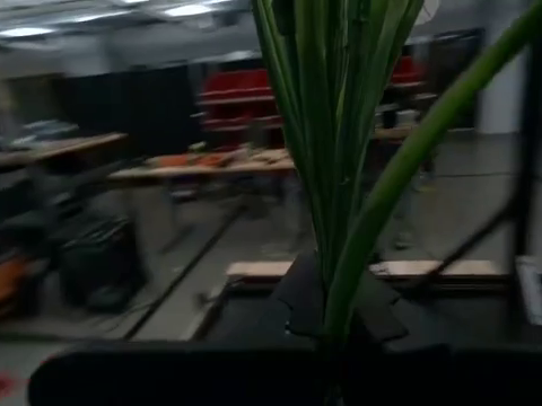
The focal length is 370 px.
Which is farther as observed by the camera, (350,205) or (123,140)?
(123,140)

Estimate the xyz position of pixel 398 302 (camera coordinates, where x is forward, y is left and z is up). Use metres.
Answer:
(0.071, -0.025, -0.020)

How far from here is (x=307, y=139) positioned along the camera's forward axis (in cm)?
9.6

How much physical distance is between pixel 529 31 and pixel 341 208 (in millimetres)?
54

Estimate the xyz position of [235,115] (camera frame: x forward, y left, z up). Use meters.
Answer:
(4.660, 0.438, 1.102)

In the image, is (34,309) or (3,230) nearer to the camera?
(34,309)

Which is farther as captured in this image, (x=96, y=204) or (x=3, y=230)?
(x=96, y=204)

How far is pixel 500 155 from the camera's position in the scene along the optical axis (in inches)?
208.99

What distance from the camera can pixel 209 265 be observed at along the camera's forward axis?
3.165 m

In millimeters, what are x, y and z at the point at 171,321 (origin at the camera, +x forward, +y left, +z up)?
(2436, 651, -783)

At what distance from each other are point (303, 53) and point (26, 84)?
561.9 centimetres

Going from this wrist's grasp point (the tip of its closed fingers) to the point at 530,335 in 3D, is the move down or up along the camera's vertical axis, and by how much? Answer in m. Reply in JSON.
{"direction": "down", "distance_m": 0.252}

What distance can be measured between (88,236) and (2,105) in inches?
115.83

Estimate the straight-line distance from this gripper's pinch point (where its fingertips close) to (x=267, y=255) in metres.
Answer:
3.139

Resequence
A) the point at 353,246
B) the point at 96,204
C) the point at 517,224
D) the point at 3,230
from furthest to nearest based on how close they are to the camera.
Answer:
1. the point at 96,204
2. the point at 3,230
3. the point at 517,224
4. the point at 353,246

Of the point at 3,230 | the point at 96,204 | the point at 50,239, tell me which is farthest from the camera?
the point at 96,204

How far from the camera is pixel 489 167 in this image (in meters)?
4.863

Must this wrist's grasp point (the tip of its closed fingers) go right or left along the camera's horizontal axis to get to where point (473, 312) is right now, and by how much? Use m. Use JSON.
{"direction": "right", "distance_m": 0.445}

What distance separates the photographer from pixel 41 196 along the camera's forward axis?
3.493 metres

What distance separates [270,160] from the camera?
3232 mm

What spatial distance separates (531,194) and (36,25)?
5500mm

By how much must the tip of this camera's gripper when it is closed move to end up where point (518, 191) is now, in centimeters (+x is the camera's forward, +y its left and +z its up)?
(65.2, -52.6, 4.6)

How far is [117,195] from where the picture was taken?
15.528ft

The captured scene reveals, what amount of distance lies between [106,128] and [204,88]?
4.460 feet

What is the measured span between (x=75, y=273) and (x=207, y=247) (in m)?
1.207

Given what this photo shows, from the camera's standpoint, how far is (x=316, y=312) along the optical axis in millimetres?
70

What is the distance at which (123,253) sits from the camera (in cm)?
271.5
